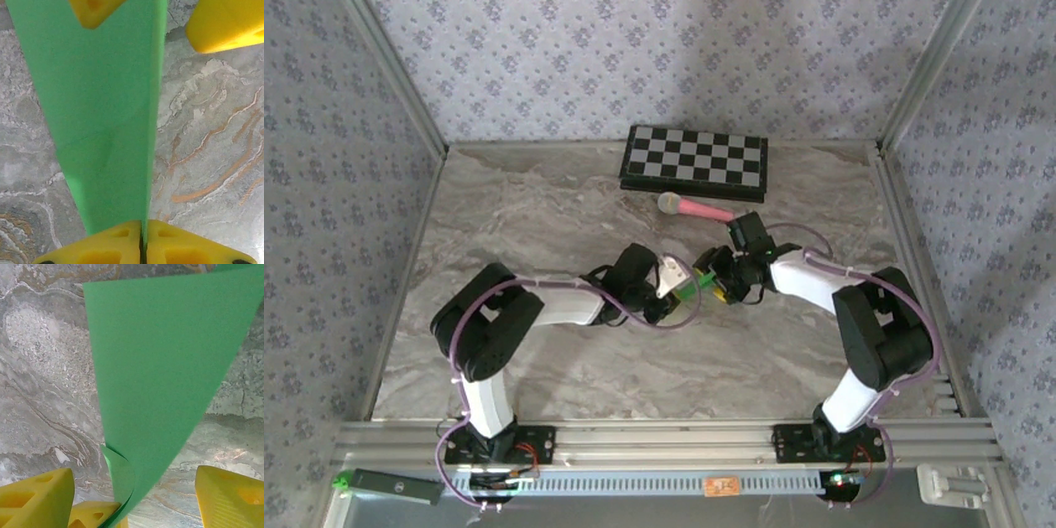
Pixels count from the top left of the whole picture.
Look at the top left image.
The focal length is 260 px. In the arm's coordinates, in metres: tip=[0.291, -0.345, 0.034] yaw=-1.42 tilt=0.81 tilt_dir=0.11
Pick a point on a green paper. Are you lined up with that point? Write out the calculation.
Green paper: pixel (102, 109)
Going straight down, the gripper lands at: (140, 235)
Gap right in the image ≈ -0.017 m
Gap up in the image ≈ 0.053 m
Image right, in the arm's axes = (cos(yaw), sin(yaw)) = (cos(-1.42), sin(-1.42)) = (0.150, -0.989)
Image up, in the arm's axes = (-sin(yaw), cos(yaw)) = (0.989, 0.150)
Move = gap right × image right + gap up × image up = -0.017 × (0.150, -0.989) + 0.053 × (0.989, 0.150) = (0.050, 0.025) m
New position = tip + move = (0.291, -0.345) + (0.050, 0.025) = (0.341, -0.320) m
Distance to move = √(0.050² + 0.025²) = 0.056 m
Lined up (within 0.02 m)? 0.056 ≥ 0.02, so no
